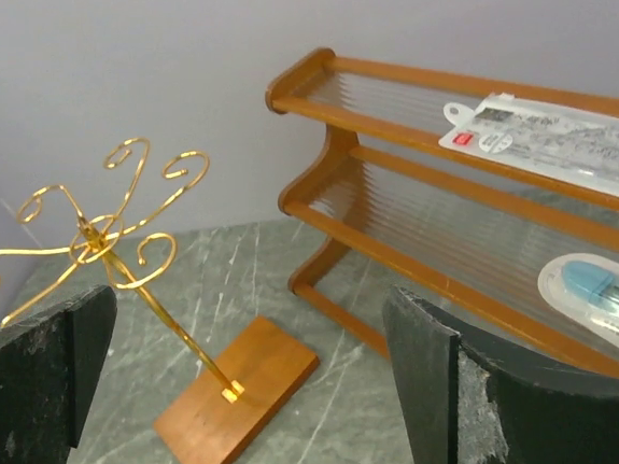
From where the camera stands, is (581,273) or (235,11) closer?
(581,273)

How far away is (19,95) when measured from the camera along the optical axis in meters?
0.739

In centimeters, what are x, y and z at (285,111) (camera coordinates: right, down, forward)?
(-2.8, -13.5, 52.6)

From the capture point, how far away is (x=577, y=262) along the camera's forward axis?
439mm

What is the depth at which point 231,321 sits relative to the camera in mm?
712

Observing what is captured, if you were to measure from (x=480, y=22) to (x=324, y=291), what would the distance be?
1.316 feet

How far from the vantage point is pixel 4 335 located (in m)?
0.094

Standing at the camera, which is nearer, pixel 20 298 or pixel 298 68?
pixel 298 68

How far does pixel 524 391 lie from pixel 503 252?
0.439 m

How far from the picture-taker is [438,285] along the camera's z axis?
0.465 m

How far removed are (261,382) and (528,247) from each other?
353mm

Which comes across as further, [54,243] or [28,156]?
[54,243]

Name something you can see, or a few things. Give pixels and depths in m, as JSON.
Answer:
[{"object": "rack", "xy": [97, 236], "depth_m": 0.401}]

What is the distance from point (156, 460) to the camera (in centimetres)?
58.6

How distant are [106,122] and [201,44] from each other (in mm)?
238

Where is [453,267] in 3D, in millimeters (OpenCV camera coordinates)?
(143, 36, 483)

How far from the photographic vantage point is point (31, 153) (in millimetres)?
830

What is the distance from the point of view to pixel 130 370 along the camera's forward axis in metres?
0.700
